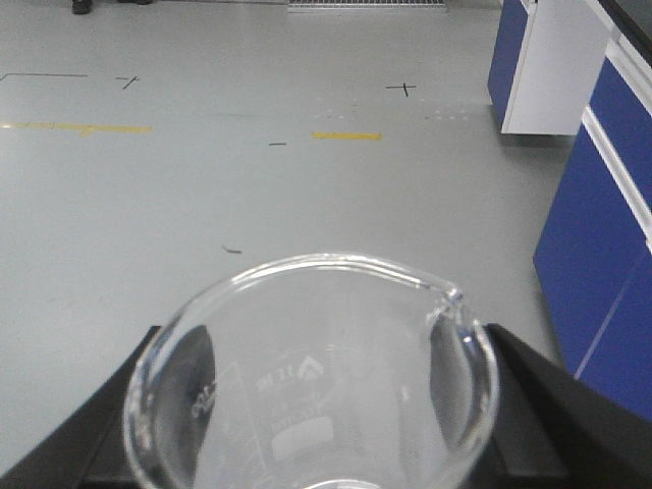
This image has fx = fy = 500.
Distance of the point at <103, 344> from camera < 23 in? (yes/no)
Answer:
No
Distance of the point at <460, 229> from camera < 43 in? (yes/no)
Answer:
No
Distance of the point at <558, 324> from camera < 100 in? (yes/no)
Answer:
Yes
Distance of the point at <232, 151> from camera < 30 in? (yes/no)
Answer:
No
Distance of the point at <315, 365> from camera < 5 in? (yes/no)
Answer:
No
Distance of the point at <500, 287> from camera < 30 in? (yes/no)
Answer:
No
